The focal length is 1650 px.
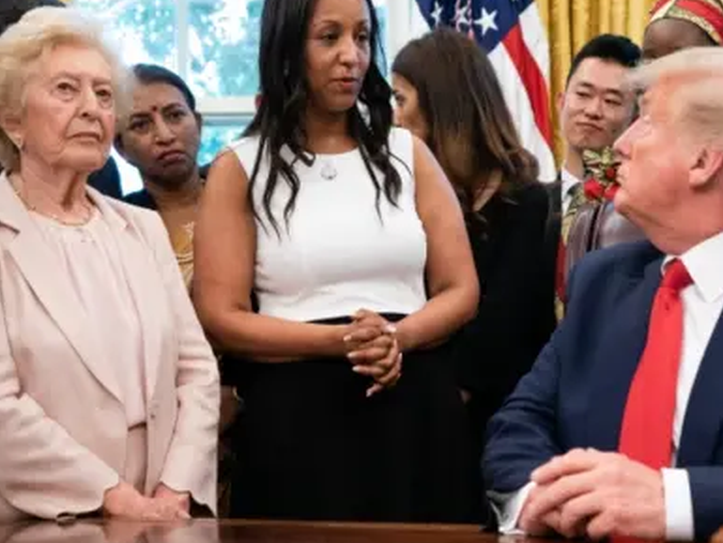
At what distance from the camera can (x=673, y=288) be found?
7.38 feet

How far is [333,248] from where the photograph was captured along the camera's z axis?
3183mm

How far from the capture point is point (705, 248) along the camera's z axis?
88.1 inches

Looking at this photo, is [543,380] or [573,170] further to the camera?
[573,170]

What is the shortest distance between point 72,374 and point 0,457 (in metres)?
0.18

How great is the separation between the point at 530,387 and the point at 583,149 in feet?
6.19

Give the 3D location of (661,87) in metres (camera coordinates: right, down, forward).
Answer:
(0.43, -0.26, 2.32)

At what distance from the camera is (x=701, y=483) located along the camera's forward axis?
1.98 meters

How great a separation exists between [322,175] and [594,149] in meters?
1.11

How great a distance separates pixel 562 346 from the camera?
2.36 meters

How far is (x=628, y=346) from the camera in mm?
2251

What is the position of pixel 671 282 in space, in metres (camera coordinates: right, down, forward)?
(0.42, 0.02, 2.25)

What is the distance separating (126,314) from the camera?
2.92 m

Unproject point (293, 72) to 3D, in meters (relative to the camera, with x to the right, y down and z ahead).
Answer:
(-0.14, -0.40, 3.32)

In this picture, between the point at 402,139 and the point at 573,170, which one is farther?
the point at 573,170

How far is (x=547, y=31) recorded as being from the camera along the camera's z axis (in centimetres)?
600

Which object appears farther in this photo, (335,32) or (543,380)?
(335,32)

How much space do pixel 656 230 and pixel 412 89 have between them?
5.43 feet

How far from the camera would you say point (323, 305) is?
3.19 m

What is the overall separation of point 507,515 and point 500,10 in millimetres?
3904

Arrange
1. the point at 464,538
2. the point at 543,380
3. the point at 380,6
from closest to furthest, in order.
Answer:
the point at 464,538 → the point at 543,380 → the point at 380,6

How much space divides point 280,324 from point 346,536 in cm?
114

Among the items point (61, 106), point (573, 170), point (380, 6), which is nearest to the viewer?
point (61, 106)
